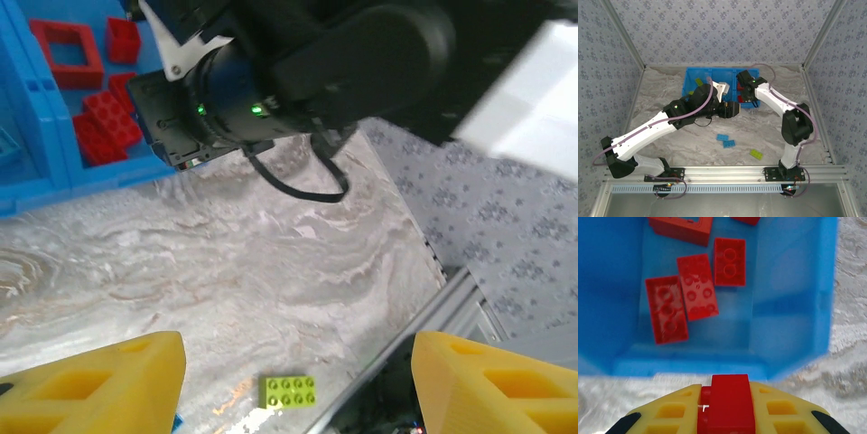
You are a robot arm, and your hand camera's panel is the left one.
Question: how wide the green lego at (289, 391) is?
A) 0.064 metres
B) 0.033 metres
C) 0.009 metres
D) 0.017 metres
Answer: B) 0.033 metres

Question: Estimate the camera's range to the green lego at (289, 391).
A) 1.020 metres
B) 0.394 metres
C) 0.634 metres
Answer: B) 0.394 metres

